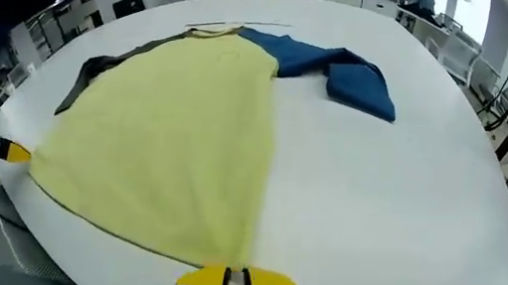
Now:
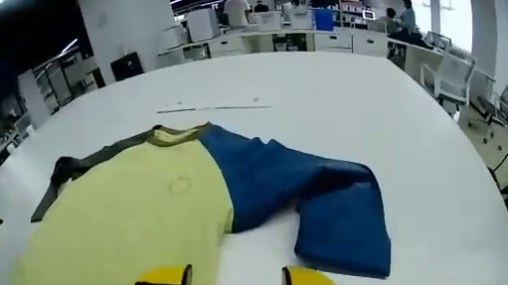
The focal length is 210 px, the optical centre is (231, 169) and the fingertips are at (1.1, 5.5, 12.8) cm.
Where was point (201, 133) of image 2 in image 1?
[237, 31]
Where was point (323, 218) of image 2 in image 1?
[344, 77]
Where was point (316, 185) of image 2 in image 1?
[338, 58]
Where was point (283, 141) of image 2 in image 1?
[306, 42]
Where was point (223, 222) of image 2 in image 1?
[271, 71]
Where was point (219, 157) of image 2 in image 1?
[258, 41]
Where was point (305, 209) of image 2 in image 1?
[331, 69]
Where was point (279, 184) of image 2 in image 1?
[311, 55]
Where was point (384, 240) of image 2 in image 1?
[388, 102]
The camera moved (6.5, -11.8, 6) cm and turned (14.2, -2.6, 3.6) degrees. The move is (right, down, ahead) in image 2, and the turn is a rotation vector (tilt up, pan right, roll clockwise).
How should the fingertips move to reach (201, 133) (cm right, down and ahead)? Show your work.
Same point in image 1: (237, 31)
Lens distortion: noticeable, but triangulation still works here
Without the rotation = (237, 31) rotated by (-14.2, 2.6, -3.6) degrees = (239, 96)
Shift in x = 239 - 201 = 38 px
Pixels from centre = 239 - 231 = 8 px
Depth = (focal length * move right - pixels from centre * move ahead) / shift = (210 * 6.5 - 8 * 6) / 38 = (1365 - 48) / 38 = 1317 / 38 = 34.7 cm
Right of the camera ≈ -5.1 cm
Down from the camera ≈ -6.1 cm
Offset = (right, down, depth) - fingertips = (-5.1, -6.1, 34.7) - (1.1, 5.5, 12.8) = (-6.2, -11.6, 21.9) cm
Would closing now pinch that exact spot? no
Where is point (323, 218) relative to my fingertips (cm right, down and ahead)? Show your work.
Same point in image 1: (344, 77)
Lens distortion: too large to triangulate
Depth ≈ 17.4 cm
Right of the camera ≈ 8.3 cm
Down from the camera ≈ 4.5 cm
Offset = (right, down, depth) - fingertips = (8.3, 4.5, 17.4) - (1.1, 5.5, 12.8) = (7.2, -1.0, 4.6) cm
Would closing now pinch that exact spot? no
